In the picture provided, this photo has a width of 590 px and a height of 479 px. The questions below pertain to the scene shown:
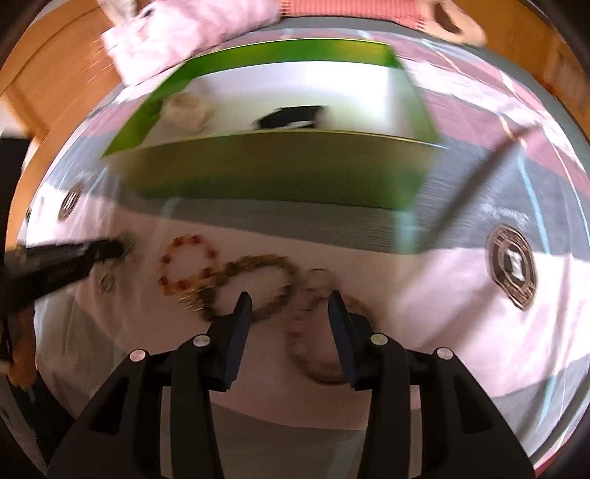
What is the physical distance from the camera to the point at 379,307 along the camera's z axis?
0.139m

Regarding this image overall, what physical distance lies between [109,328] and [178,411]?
183 millimetres

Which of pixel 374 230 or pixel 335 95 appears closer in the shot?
pixel 374 230

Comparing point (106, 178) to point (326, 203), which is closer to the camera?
point (326, 203)

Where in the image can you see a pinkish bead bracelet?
(313,346)

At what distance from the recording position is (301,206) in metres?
0.178

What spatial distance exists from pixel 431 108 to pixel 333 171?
0.221m

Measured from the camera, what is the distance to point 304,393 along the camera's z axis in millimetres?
122

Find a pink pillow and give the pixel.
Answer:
(176, 41)

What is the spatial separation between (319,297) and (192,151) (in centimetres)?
13.2

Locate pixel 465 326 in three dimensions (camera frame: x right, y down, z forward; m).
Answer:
(0.128, 0.063, 0.121)

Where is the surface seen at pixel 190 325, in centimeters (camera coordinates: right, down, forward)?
(-7.5, 6.3, 14.9)

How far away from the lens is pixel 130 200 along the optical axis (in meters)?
0.212

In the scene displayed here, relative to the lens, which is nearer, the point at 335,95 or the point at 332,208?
the point at 332,208

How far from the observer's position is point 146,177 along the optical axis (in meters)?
0.173

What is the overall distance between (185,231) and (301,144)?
12.5 centimetres

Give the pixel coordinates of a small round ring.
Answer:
(107, 283)

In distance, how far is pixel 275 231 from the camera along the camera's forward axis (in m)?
0.172

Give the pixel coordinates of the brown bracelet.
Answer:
(258, 283)

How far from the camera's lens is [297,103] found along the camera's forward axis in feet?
0.788

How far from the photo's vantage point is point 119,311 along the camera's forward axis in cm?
15.9
